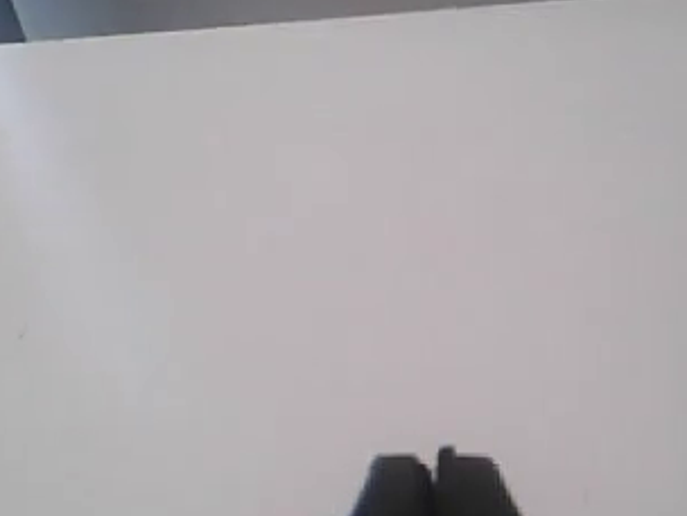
depth check: the point at column 249, row 449 beyond the point at column 421, row 480?
1: Yes 2: No
1
So how far away from us is the point at column 285, row 422 in this picture?
1: 88.4 cm 2: 48.3 cm 3: 26.4 cm
2
the point at column 301, row 446 or the point at column 202, row 123 nearer to camera
1: the point at column 202, row 123 2: the point at column 301, row 446
2
i need the depth for the point at column 107, row 390
1: 51.4 cm 2: 28.3 cm 3: 15.6 cm 4: 93.4 cm
1
